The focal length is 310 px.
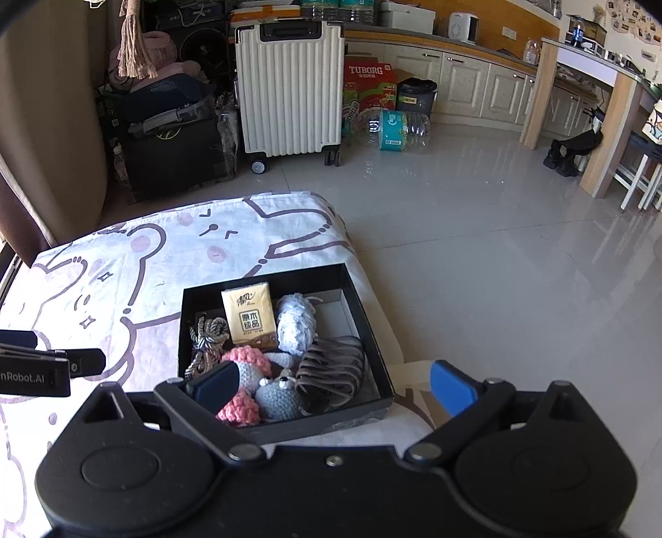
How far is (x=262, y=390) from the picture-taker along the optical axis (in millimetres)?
274

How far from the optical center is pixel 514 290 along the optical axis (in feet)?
2.238

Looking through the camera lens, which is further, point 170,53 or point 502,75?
point 502,75

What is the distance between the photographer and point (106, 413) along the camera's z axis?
0.214ft

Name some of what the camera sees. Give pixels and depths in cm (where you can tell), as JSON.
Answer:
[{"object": "braided cord", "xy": [207, 342]}, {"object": "yellow tissue pack", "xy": [249, 317], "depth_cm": 33.1}, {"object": "black box", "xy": [368, 331], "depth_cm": 30.5}]

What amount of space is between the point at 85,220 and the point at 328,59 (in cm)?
91.1

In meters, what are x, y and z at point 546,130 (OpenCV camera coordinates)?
(1.510, -1.128, 1.628)

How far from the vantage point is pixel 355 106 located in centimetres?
118.3

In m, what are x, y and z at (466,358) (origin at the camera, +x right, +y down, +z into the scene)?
(0.253, 0.139, 0.557)

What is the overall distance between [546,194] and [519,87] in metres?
1.009

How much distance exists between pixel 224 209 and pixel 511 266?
0.719 m

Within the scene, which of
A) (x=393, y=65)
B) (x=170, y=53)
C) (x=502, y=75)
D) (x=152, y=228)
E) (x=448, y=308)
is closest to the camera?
(x=152, y=228)

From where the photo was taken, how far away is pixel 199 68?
939 mm

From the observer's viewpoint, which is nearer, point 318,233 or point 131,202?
point 318,233

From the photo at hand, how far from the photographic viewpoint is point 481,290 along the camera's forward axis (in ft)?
2.224

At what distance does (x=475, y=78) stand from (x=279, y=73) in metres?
1.263

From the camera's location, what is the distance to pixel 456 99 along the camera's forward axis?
144.6cm

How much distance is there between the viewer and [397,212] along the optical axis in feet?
2.871
